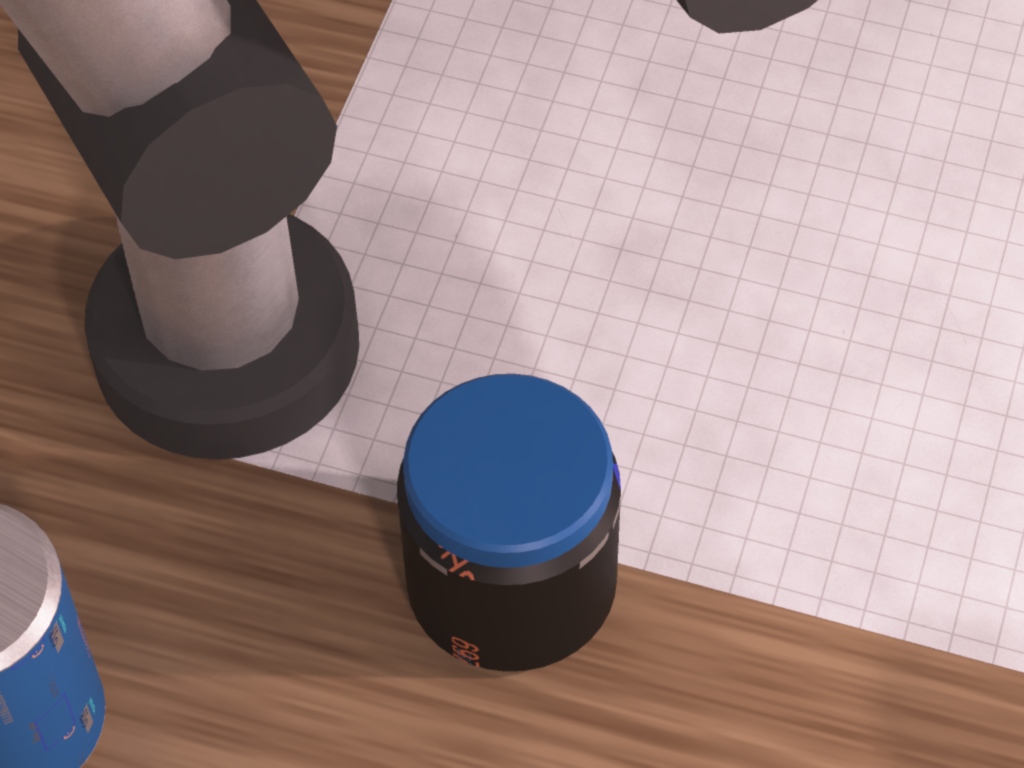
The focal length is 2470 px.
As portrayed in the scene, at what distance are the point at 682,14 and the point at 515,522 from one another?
0.349 metres

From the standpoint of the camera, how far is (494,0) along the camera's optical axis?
1.154 meters

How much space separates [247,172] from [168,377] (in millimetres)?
143

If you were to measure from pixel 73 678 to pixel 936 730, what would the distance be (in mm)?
328

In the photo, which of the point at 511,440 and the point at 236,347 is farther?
the point at 236,347

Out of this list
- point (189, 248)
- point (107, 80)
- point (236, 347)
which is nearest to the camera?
point (107, 80)

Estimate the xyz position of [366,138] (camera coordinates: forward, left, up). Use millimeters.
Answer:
(1110, 65, 110)

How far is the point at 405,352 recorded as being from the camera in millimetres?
1046

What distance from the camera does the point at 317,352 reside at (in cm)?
100.5

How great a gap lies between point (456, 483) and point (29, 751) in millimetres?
185

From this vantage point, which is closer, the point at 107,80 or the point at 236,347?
the point at 107,80

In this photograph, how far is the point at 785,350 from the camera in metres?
1.044

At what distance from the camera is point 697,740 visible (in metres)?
0.947

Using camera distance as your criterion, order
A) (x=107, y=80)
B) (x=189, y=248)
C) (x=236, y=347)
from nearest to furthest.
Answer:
(x=107, y=80) < (x=189, y=248) < (x=236, y=347)

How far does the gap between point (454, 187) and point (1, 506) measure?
0.964 ft

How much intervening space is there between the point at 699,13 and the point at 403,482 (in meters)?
0.217

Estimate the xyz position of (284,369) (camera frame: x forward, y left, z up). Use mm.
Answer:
(1001, 92, 6)

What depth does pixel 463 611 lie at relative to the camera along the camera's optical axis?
924 mm

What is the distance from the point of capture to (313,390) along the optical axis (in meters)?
1.002

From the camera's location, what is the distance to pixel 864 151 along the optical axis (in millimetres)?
1102

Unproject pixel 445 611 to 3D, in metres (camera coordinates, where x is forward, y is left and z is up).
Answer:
(0.932, 0.025, -0.086)

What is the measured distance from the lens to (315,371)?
1001 millimetres
